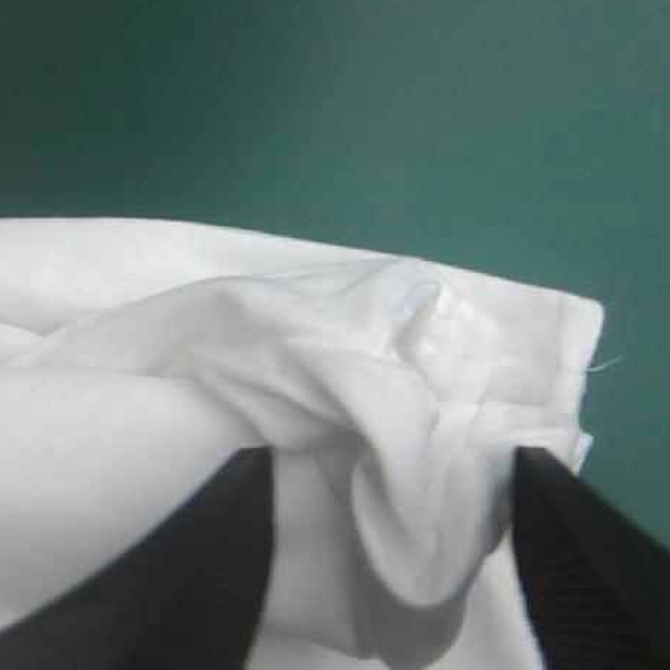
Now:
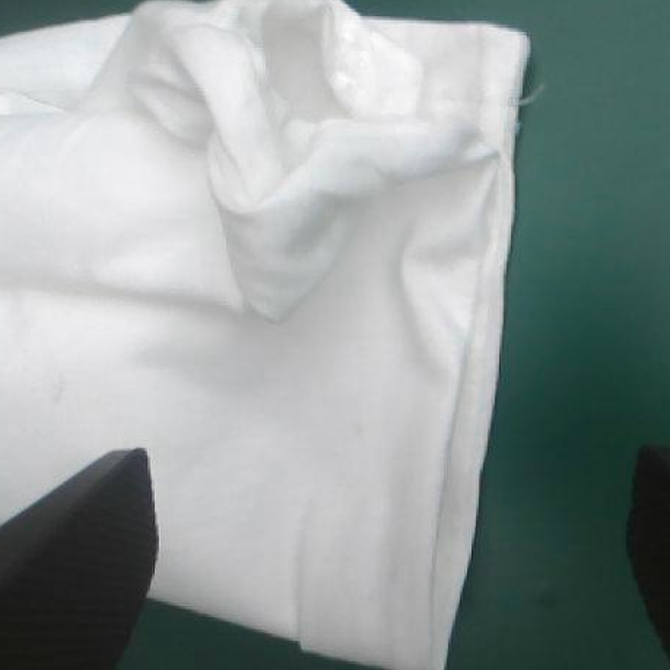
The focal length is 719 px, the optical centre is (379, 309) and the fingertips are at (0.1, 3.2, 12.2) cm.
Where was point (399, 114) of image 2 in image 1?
[480, 381]
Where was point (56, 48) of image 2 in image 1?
[14, 250]
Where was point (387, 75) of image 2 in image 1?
[470, 343]
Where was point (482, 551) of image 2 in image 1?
out of view
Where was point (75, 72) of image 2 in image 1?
[46, 284]
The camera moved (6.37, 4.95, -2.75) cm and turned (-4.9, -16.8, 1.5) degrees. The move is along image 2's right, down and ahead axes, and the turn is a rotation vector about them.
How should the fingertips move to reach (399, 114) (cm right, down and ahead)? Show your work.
Same point in image 1: (480, 381)
Lens distortion: small
Without the rotation = (480, 381) rotated by (4.9, 16.8, -1.5) degrees = (711, 317)
Parallax in x = 711 − 399 = 312 px
Pixels from centre = 711 − 379 = 332 px
Depth = (focal length × move right − pixels from centre × move ahead) / parallax = (719 × 6.37 − 332 × (-2.75)) / 312 = (4580.03 − (-913)) / 312 = 5493.03 / 312 = 17.6 cm
Right of the camera = (x − centre x) × depth / focal length = (399 − 379) × 17.6 / 719 = 0.5 cm
Down from the camera = (y − centre y) × depth / focal length = (114 − 309) × 17.6 / 719 = -4.8 cm
Offset = (right, down, depth) − fingertips = (0.5, -4.8, 17.6) − (0.1, 3.2, 12.2) = (0.4, -8.0, 5.4) cm
Between the fingers? no
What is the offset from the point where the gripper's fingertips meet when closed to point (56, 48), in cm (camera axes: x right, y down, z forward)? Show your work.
Same point in image 1: (14, 250)
Lens distortion: small
Without the rotation = (14, 250) rotated by (4.9, 16.8, -1.5) degrees = (247, 202)
Parallax in x = 247 − 56 = 191 px
Pixels from centre = 247 − 379 = -132 px
Depth = (focal length × move right − pixels from centre × move ahead) / parallax = (719 × 6.37 − (-132) × (-2.75)) / 191 = (4580.03 − 363) / 191 = 4217.03 / 191 = 22.1 cm
Right of the camera ≈ -9.8 cm
Down from the camera ≈ -7.9 cm
Offset = (right, down, depth) − fingertips = (-9.8, -7.9, 22.1) − (0.1, 3.2, 12.2) = (-9.9, -11.1, 9.9) cm
Between the fingers? no
